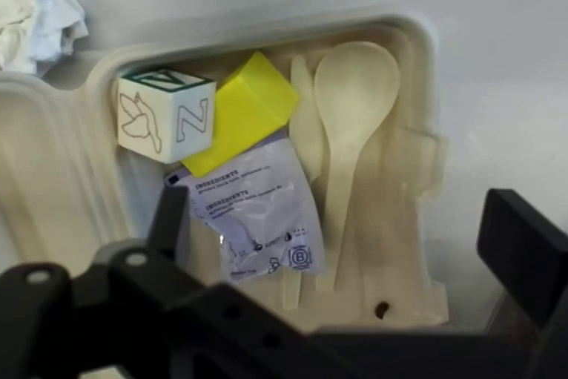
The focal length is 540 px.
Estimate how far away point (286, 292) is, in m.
0.301
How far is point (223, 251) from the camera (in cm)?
28.3
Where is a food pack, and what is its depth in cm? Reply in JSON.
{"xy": [382, 215], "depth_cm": 27.5}
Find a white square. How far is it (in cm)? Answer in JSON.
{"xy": [166, 118], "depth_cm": 21.6}
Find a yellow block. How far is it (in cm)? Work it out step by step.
Position in the image: (248, 113)
Opposite edges: (184, 166), (282, 77)
Apparent size = √((282 - 184)² + (166 - 77)²) = 132 px
Actual size ≈ 6.1 cm
Distance = focal length × actual size / apparent size = 540 × 6.1 / 132 = 25.0 cm
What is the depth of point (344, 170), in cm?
26.1
